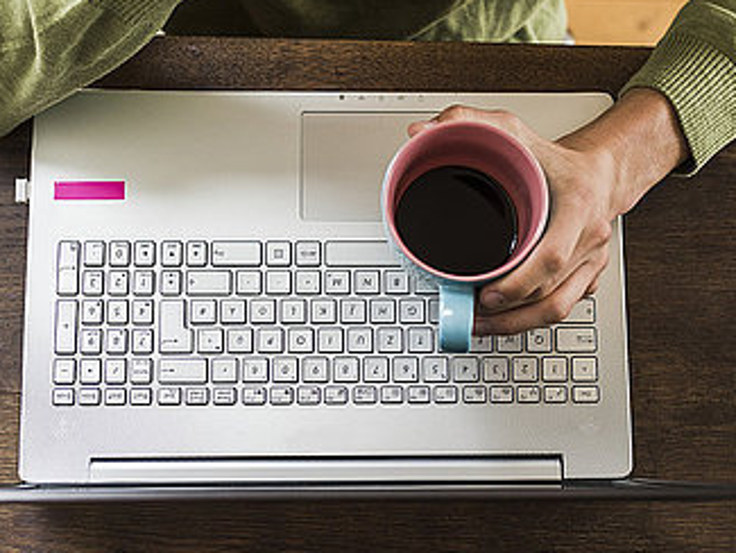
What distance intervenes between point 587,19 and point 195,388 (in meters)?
1.07

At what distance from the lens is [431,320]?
76cm

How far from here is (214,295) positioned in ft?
2.51

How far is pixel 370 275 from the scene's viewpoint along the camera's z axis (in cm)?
77

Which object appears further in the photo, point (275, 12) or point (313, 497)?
point (275, 12)

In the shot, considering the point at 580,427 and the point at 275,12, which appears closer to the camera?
the point at 580,427

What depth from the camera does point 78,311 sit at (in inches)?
29.9

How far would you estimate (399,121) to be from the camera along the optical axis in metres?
0.80

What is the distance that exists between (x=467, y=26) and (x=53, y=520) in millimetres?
594

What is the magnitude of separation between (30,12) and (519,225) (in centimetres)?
35

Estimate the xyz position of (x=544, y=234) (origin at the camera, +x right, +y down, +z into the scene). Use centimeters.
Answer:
(12, -3, 72)

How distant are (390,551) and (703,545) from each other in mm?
227

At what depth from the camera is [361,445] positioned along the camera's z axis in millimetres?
744

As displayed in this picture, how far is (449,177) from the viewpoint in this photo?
70cm

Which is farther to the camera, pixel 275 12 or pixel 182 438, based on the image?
pixel 275 12

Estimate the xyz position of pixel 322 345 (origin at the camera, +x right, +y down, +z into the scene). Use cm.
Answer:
(-3, 5, 76)

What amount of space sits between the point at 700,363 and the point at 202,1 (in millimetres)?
546

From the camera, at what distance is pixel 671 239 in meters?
0.81

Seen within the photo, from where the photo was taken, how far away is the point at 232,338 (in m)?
0.76

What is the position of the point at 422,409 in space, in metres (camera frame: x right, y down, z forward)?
(0.04, 0.09, 0.75)

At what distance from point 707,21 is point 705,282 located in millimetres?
195
